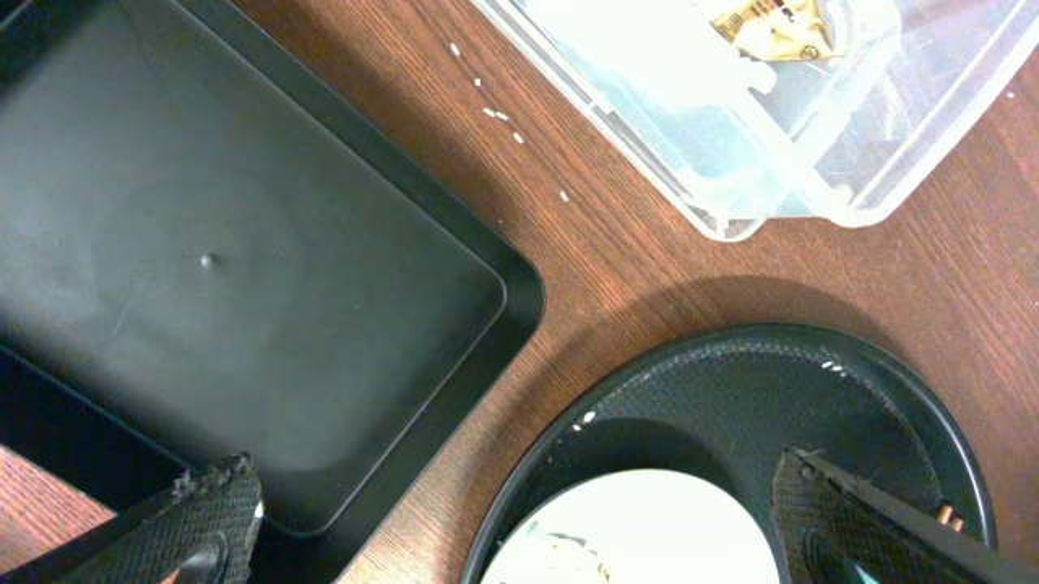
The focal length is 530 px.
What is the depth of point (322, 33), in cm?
25.6
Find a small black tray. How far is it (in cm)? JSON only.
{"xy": [268, 305], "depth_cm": 25.3}
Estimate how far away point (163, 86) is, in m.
0.24
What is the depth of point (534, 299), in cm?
26.8
